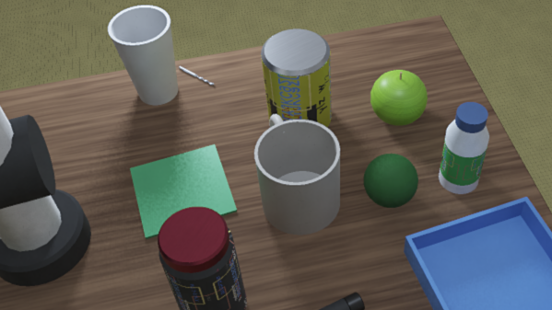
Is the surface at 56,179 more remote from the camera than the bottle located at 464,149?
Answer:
Yes
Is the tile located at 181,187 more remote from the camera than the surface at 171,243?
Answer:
Yes
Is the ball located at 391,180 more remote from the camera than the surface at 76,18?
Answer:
No
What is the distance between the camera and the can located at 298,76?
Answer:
69.3 cm
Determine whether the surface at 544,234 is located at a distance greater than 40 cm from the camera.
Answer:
Yes
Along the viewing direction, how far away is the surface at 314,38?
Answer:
72.2 cm
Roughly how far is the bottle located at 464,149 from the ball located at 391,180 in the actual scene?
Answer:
7.9 cm
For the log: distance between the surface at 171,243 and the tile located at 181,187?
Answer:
19.7 cm
